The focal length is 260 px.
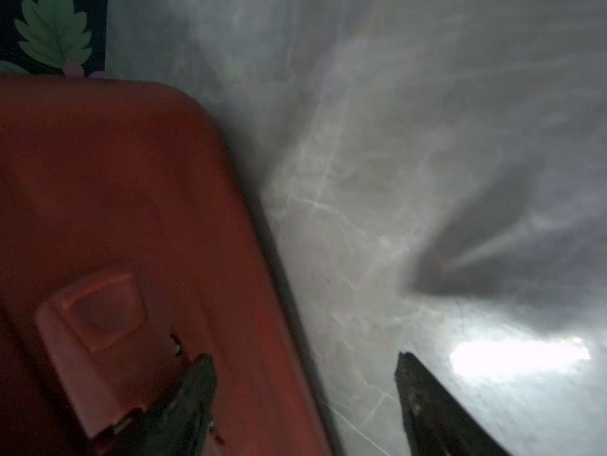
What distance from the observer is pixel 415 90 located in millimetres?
87

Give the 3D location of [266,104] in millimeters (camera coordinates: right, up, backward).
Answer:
(-19, 59, -128)

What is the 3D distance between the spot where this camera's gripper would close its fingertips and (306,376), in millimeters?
102

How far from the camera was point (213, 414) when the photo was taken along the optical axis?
0.115m

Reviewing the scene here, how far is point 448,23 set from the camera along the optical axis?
0.076m

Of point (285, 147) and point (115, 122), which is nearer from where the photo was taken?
point (115, 122)

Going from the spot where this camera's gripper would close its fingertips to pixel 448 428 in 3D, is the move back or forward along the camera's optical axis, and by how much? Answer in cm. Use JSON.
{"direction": "back", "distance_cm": 3.2}

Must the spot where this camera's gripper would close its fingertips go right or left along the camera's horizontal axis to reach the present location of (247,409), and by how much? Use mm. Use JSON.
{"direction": "left", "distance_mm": 26}

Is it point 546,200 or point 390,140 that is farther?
point 390,140

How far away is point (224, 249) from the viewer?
12.9cm

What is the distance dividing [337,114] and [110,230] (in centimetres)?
9.8

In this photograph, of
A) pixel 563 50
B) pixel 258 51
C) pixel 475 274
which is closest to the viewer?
pixel 563 50

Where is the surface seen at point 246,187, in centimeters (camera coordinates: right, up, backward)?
(-3.5, 2.4, -15.7)

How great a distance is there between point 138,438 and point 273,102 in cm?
12.5

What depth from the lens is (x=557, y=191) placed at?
0.243ft

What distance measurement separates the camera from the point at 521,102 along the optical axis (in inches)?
2.85

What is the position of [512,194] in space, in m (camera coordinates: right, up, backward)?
(0.066, 0.010, -0.081)

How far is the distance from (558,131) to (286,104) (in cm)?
9.8

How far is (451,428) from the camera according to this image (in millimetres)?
63

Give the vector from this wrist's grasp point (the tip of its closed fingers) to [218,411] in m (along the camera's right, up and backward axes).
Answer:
(-0.037, -0.030, -0.022)

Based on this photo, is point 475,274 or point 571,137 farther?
point 475,274

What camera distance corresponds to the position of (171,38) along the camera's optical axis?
0.157m

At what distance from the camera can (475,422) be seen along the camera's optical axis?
0.066 meters

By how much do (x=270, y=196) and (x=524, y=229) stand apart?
11.2 centimetres

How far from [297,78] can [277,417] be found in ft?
0.540

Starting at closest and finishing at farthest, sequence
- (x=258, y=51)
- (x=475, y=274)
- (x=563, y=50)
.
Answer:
(x=563, y=50) < (x=475, y=274) < (x=258, y=51)
